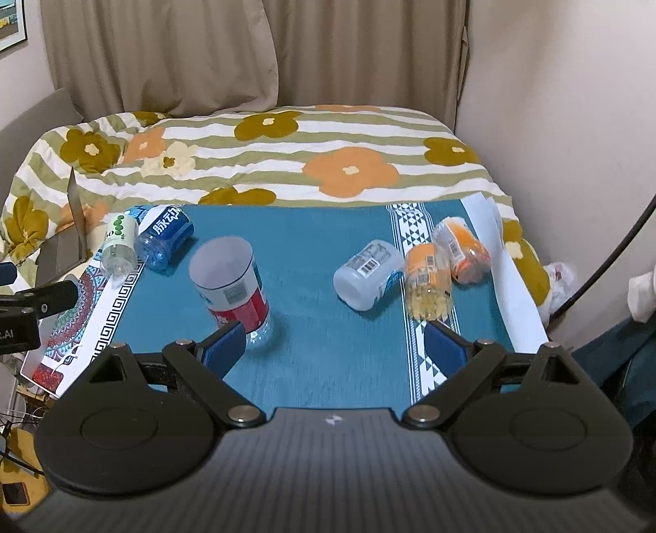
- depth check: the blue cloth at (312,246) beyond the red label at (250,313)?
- Yes
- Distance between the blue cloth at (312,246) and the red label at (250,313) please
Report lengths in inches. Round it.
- Looks like 7 inches.
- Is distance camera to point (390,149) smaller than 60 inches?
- Yes
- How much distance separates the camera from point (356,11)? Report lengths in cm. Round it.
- It's roughly 101 centimetres from the lens.
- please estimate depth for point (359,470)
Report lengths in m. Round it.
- Around 0.04 metres.
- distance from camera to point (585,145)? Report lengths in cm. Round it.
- The depth is 55 centimetres.
